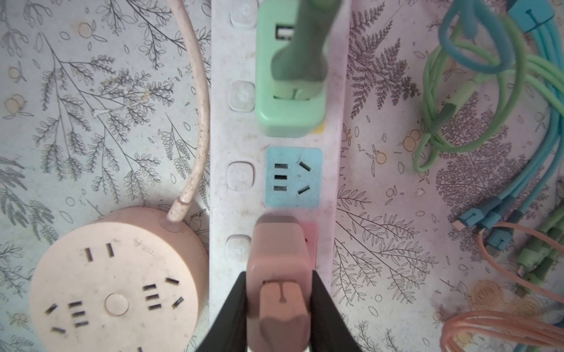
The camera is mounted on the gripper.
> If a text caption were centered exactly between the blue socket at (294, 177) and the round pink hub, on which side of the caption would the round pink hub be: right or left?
left
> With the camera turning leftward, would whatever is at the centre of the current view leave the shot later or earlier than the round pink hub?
earlier
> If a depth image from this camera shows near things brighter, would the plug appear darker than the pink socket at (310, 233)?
no
